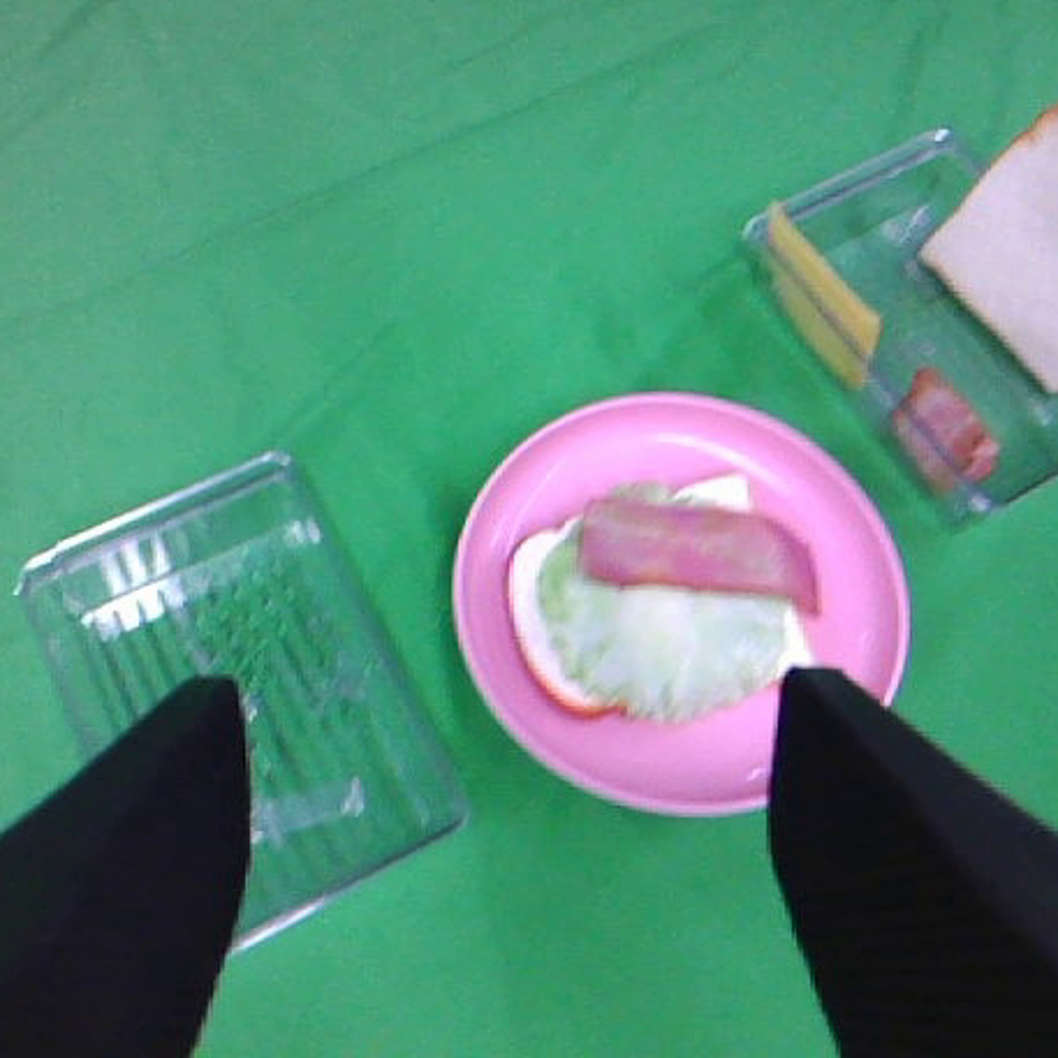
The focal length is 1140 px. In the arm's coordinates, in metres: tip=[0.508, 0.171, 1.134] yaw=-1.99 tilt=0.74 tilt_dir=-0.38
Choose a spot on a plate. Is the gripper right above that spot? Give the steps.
Plate: at (707, 767)
Spot straight below the gripper: (512, 871)
Error right in the picture ≈ 0.081 m
Error up in the picture ≈ 0.040 m
Picture right, in the arm's axes = (cos(yaw), sin(yaw)) = (cos(-1.99), sin(-1.99)) = (-0.407, -0.913)
Picture up, in the arm's axes = (-sin(yaw), cos(yaw)) = (0.913, -0.407)
Move = error right × picture right + error up × picture up = 0.081 × (-0.407, -0.913) + 0.040 × (0.913, -0.407) = (0.004, -0.090) m
Target = tip + move = (0.508, 0.171) + (0.004, -0.090) = (0.512, 0.081) m
Length of the move = √(0.004² + (-0.090)²) = 0.090 m
Lined up (within 0.02 m)? 0.090 ≥ 0.02, so no
